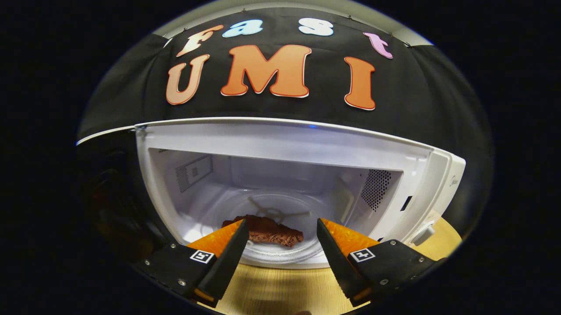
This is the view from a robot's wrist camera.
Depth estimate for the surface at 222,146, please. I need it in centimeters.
11.1 centimeters, roughly.
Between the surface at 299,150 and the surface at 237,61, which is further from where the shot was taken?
The surface at 237,61, it's more distant.
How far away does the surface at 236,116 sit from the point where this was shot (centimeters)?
That's 54.1 centimeters.
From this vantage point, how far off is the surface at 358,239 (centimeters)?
Maybe 8.9 centimeters.
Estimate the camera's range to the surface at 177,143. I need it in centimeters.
Depth: 11.2 centimeters.
